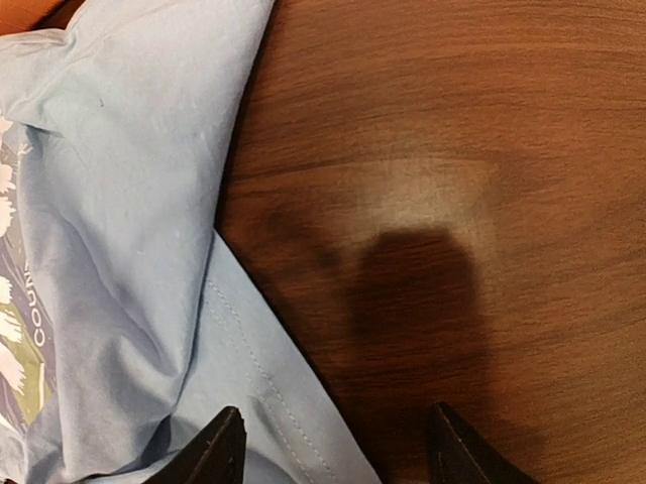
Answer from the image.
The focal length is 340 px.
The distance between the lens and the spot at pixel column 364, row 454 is 10.0 centimetres.
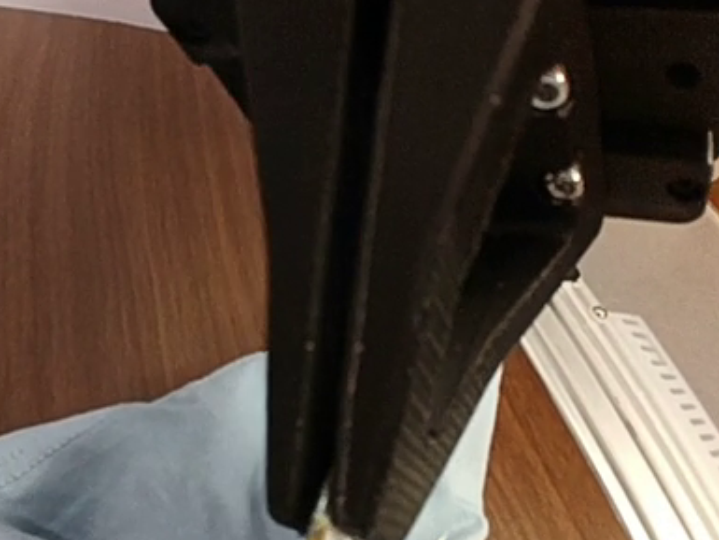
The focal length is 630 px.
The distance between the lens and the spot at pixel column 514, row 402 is 26.8 centimetres.
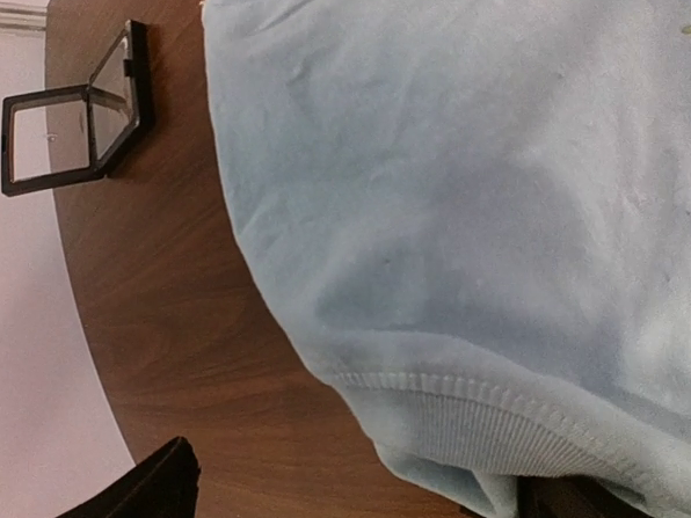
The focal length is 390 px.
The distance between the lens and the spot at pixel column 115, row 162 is 20.4 centimetres.
